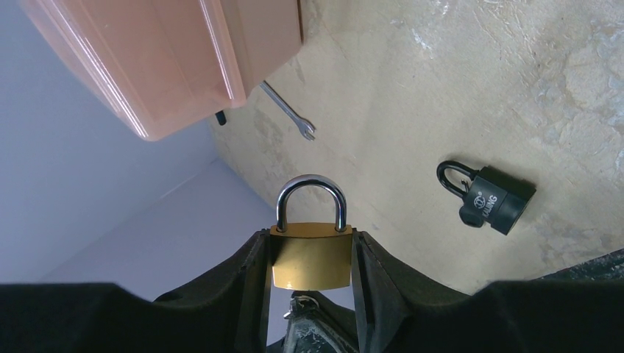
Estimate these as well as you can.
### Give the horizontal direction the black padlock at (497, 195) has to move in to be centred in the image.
Left.

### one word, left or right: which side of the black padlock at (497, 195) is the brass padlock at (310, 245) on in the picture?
Left.

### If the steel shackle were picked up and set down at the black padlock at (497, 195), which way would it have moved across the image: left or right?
Right.

